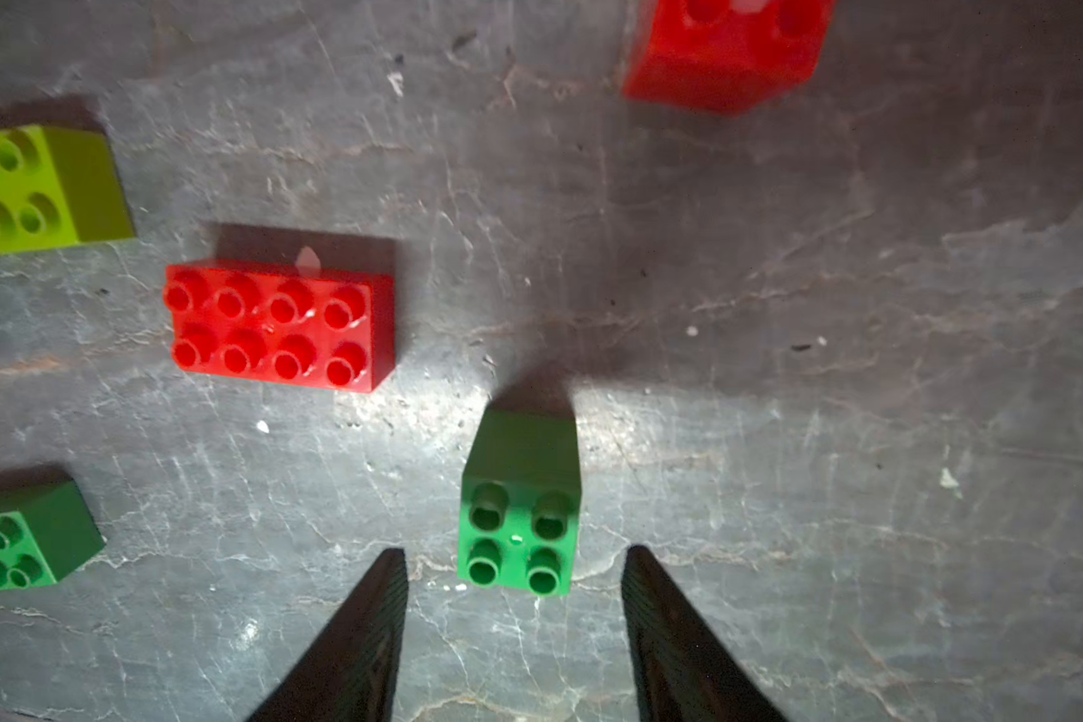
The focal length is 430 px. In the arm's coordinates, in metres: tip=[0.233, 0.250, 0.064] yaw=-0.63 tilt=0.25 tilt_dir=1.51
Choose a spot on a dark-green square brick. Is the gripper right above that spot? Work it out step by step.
Dark-green square brick: at (516, 535)
Going straight down, the gripper lands at: (522, 519)
Error right in the picture ≈ -0.001 m
Error up in the picture ≈ -0.005 m
Picture right, in the arm's axes = (cos(yaw), sin(yaw)) = (cos(-0.63), sin(-0.63)) = (0.808, -0.589)
Picture up, in the arm's axes = (-sin(yaw), cos(yaw)) = (0.589, 0.808)
Move = error right · picture right + error up · picture up = -0.001 · (0.808, -0.589) + (-0.005) · (0.589, 0.808) = (-0.004, -0.003) m
Goal = tip + move = (0.233, 0.250) + (-0.004, -0.003) = (0.229, 0.247) m
Distance to move = √((-0.004)² + (-0.003)²) = 0.005 m
Lined up (within 0.02 m)? 0.005 < 0.02, so yes
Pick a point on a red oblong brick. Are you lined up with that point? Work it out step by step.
Red oblong brick: at (279, 325)
Going straight down, the gripper lands at: (522, 519)
Error right in the picture ≈ -0.073 m
Error up in the picture ≈ 0.044 m
Picture right, in the arm's axes = (cos(yaw), sin(yaw)) = (cos(-0.63), sin(-0.63)) = (0.808, -0.589)
Picture up, in the arm's axes = (-sin(yaw), cos(yaw)) = (0.589, 0.808)
Move = error right · picture right + error up · picture up = -0.073 · (0.808, -0.589) + 0.044 · (0.589, 0.808) = (-0.033, 0.079) m
Goal = tip + move = (0.233, 0.250) + (-0.033, 0.079) = (0.200, 0.329) m
Distance to move = √((-0.033)² + 0.079²) = 0.086 m
Lined up (within 0.02 m)? 0.086 ≥ 0.02, so no
